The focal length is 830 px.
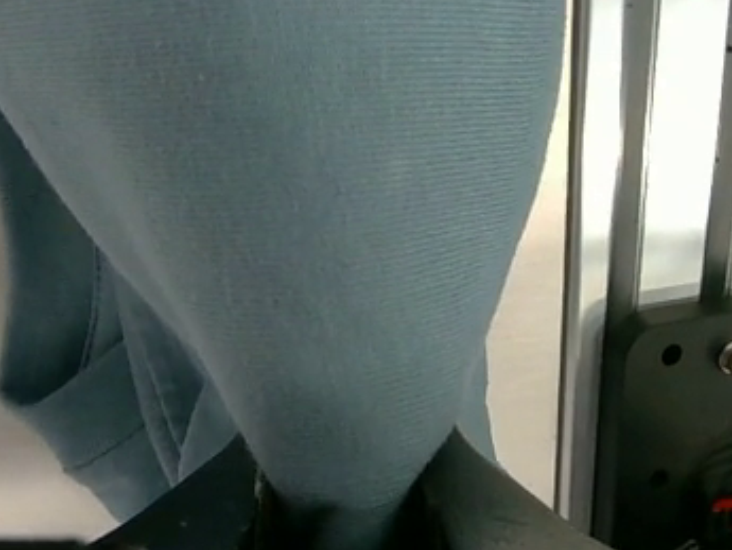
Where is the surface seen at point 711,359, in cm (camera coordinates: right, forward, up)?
(9.7, 23.3, -2.4)

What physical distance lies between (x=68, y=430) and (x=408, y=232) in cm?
12.7

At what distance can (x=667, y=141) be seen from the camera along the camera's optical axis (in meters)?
0.218

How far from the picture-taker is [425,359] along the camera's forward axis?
101 mm

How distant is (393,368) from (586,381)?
15.2 cm

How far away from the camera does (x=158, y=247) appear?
0.315 feet

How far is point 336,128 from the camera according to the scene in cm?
9.1

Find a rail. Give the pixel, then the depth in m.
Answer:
[667,100], 0.214 m

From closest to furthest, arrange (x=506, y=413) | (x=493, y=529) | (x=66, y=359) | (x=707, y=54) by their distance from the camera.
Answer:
(x=493, y=529), (x=66, y=359), (x=707, y=54), (x=506, y=413)

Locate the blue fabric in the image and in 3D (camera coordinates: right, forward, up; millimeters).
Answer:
(285,100), at (-9, 89, 18)

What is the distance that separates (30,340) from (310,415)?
0.112m

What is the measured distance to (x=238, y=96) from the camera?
8.9 cm

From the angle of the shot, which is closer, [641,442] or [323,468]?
[323,468]

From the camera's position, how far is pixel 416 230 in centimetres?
9.6

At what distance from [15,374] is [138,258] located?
10.4 cm

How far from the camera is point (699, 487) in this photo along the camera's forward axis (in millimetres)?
248

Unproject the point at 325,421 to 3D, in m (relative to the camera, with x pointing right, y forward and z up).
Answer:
(-0.005, 0.097, -0.017)

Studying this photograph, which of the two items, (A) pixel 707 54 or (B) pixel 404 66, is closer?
(B) pixel 404 66

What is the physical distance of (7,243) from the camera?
179mm
